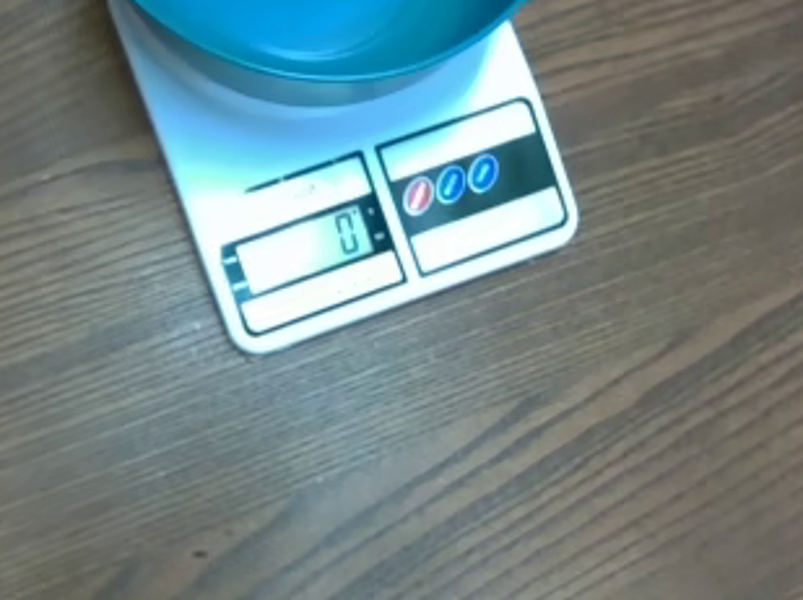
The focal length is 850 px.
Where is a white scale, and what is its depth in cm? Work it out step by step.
Pixel: (380, 198)
Edges: (172, 175), (520, 49)
Span in pixels = sqrt((520 - 172)^2 + (175 - 49)^2) = 370 px
True span: about 15.1 cm
Depth = focal length * true span / span in pixels = 850 * 15.1 / 370 = 34.7 cm
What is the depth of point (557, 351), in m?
0.357
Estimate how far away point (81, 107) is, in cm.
35.1
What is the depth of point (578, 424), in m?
0.355
